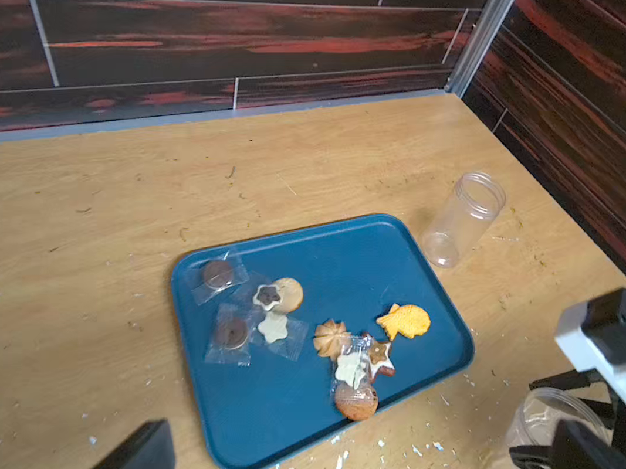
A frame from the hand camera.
Tell me how far the end effector's fingertips are from the tray at pixel <358, 266>. Tell me briefly. About 0.409 m straight-line.
